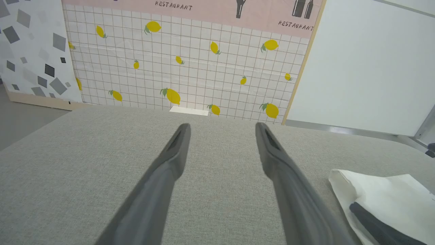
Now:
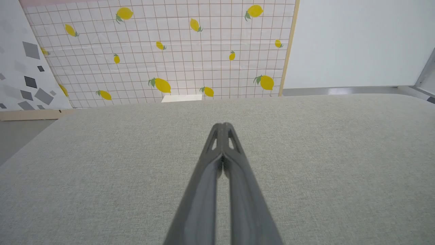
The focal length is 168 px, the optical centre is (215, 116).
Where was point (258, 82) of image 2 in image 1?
[264, 109]
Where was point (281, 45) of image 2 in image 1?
[290, 78]
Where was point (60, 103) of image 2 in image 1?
[72, 95]
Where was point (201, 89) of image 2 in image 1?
[208, 106]
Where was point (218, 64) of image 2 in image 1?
[229, 86]
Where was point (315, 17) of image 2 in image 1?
[325, 59]
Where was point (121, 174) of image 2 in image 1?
[132, 170]
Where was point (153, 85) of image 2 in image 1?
[164, 94]
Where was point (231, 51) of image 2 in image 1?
[243, 77]
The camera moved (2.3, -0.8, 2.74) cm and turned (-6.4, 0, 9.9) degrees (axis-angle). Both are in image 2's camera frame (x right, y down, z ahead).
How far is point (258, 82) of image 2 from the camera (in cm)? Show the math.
In image 1: (264, 109)
Lens distortion: small
Corrected for the turn = (264, 109) rotated by (6.4, 0, -9.9) degrees = (261, 82)
Disparity in x = 261 − 258 = 3 px, too small to triangulate
Estimated depth ≈ 95.8 cm
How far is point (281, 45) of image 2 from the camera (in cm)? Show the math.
In image 1: (290, 78)
Lens distortion: small
Corrected for the turn = (290, 78) rotated by (6.4, 0, -9.9) degrees = (283, 45)
Disparity in x = 283 − 281 = 2 px, too small to triangulate
Estimated depth ≈ 84.9 cm
